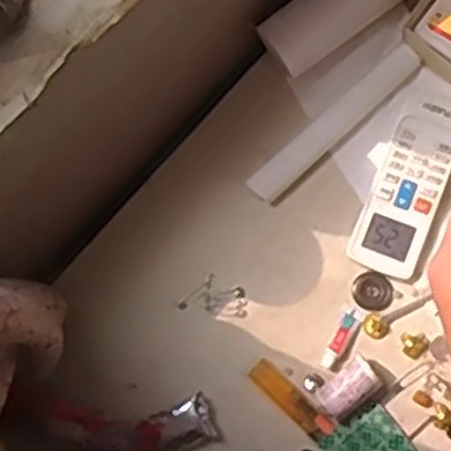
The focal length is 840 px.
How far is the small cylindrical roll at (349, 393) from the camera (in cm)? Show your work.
Opposite edges: (324, 413), (374, 365)
Physical span ≈ 5.2 cm
Span in pixels = sqrt((374 - 324)^2 + (413 - 365)^2) = 69 px
Distance from the camera = focal length * physical span / span in pixels = 840 * 5.2 / 69 = 63.3 cm
